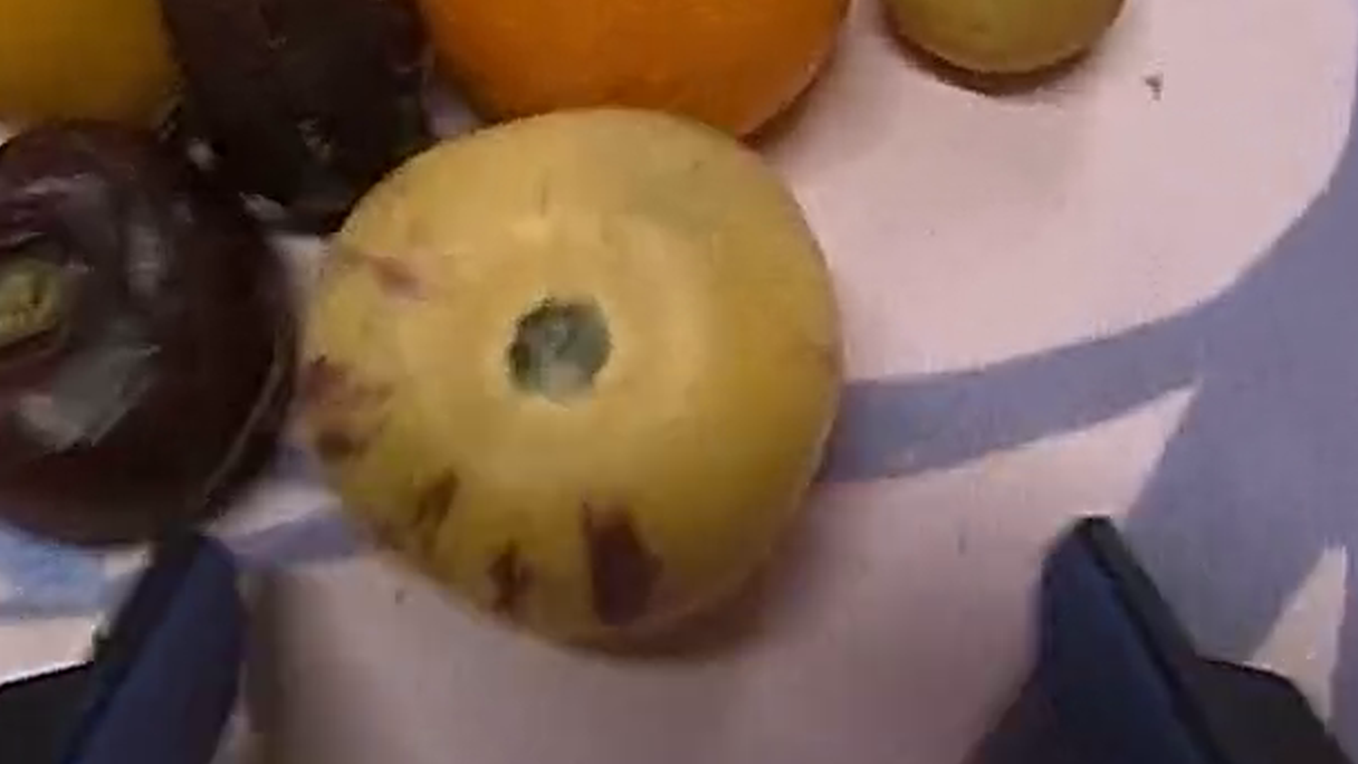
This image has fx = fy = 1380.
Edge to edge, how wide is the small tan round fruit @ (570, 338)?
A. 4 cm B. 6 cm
A
